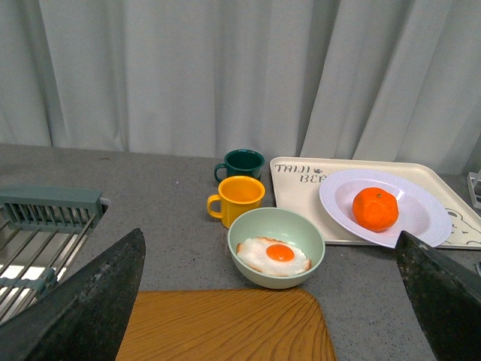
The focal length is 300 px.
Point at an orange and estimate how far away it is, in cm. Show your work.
Pixel: (375, 208)
Edge pixels: (354, 198), (396, 219)
Size in pixels = √((396 − 354)² + (219 − 198)²) = 47 px
Actual size ≈ 7.6 cm
Distance = focal length × actual size ÷ size in pixels = 300 × 7.6 ÷ 47 = 48.5 cm
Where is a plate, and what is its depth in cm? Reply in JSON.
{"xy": [421, 219], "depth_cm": 55.0}
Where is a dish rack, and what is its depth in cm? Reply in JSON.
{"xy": [38, 232], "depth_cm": 57.9}
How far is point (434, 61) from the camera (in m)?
0.582
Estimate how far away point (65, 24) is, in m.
0.567
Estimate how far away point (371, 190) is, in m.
0.523
